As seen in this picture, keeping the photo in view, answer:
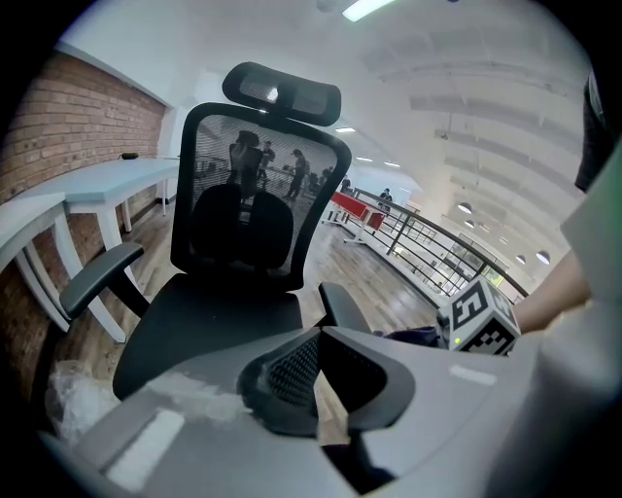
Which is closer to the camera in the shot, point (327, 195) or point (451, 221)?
point (327, 195)

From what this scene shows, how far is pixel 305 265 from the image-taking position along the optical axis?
65.08 inches

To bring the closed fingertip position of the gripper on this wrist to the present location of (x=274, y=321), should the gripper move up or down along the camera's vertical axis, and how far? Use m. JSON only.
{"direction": "down", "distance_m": 0.159}

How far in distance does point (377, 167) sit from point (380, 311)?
14.830ft

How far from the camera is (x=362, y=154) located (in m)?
3.991

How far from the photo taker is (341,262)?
200.8 centimetres

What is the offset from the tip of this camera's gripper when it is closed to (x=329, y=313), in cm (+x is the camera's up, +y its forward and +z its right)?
(-8.0, 20.9, 2.2)

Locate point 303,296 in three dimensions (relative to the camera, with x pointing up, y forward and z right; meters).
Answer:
(-0.358, 1.239, -0.111)

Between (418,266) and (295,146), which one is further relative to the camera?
(418,266)

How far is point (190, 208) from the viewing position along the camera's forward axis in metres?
0.340

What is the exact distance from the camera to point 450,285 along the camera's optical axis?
189.4 centimetres

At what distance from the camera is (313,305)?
117.9 centimetres

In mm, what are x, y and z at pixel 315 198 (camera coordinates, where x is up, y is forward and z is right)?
(179, 453, -4)

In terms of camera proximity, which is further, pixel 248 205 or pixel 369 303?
pixel 369 303

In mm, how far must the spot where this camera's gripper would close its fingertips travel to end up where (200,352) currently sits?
382

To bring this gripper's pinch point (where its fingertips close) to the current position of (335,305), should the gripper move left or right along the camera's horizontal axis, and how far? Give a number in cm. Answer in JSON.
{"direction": "right", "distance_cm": 3.7}

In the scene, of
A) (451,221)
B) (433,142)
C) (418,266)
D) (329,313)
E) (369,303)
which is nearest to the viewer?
(329,313)

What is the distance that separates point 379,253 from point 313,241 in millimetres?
1330

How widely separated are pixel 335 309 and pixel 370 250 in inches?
106.80

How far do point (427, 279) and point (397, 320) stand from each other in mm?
1378

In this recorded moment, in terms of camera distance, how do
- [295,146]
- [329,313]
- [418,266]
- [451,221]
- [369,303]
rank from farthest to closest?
[451,221], [418,266], [369,303], [295,146], [329,313]

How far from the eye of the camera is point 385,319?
4.281 ft

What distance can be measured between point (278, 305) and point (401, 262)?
2.755 meters

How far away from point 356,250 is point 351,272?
0.818 metres

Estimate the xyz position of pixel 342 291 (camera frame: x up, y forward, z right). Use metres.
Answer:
(-0.102, 0.399, 0.072)

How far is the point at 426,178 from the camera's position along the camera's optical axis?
3.769 meters

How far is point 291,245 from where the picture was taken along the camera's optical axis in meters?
0.480
